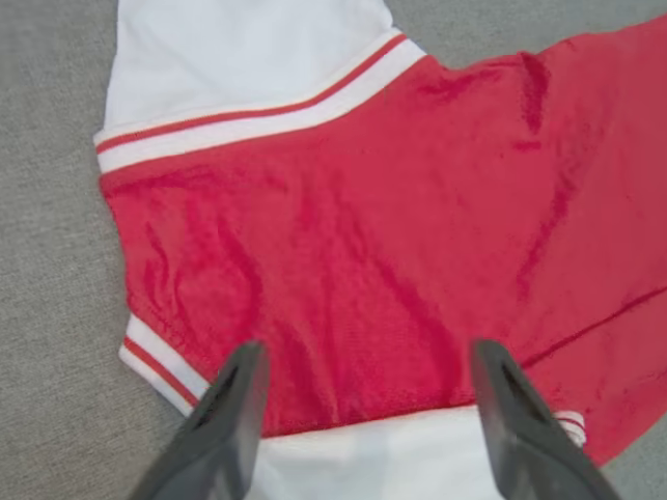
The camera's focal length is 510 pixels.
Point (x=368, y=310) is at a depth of 21.6 centimetres.
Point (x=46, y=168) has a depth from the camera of 20.9 centimetres.
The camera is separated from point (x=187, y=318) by 19.5 centimetres.
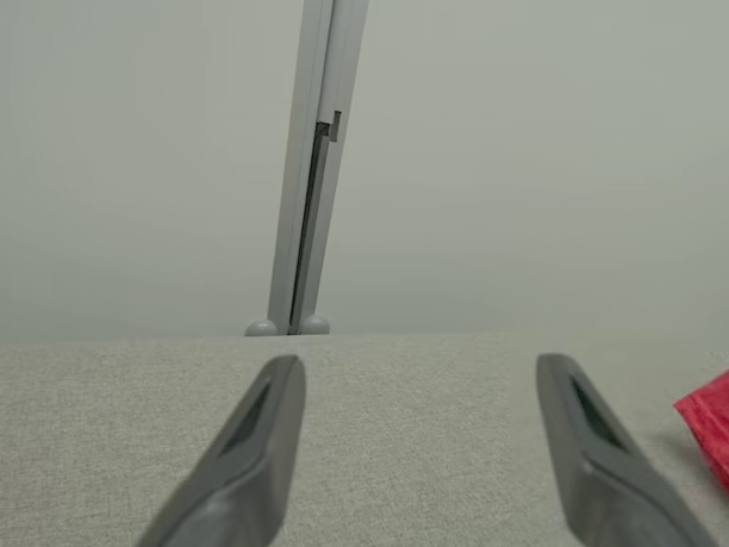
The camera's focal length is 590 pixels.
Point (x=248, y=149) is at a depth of 61.9 centimetres.
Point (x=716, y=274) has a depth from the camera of 99.1 centimetres.
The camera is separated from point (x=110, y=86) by 55.0 centimetres.
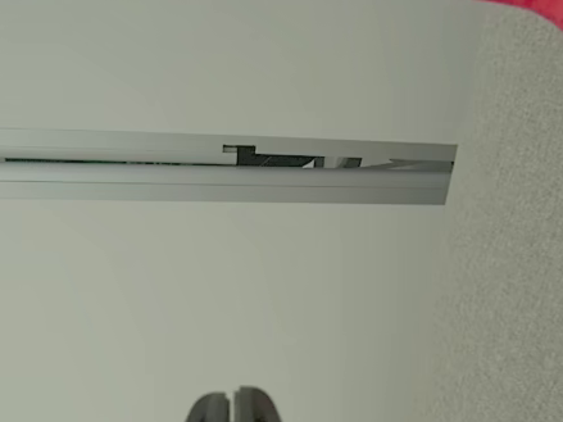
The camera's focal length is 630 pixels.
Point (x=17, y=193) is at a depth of 53.4 centimetres.
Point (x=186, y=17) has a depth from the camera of 49.2 centimetres.
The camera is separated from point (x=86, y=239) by 55.2 centimetres.
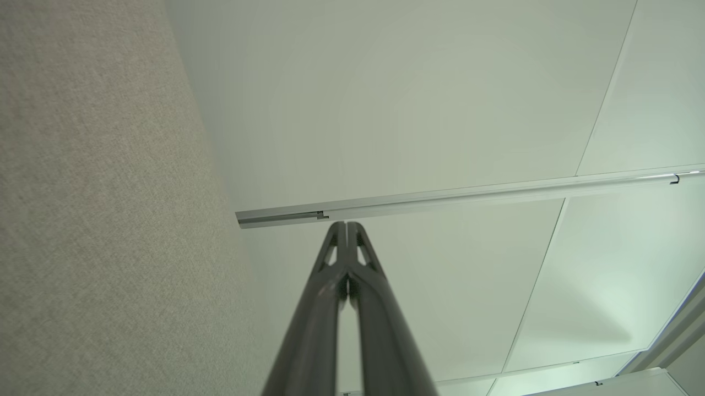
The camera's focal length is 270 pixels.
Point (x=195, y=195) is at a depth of 29.5 centimetres.
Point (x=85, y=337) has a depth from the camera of 14.9 centimetres.
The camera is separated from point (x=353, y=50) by 48.2 centimetres.
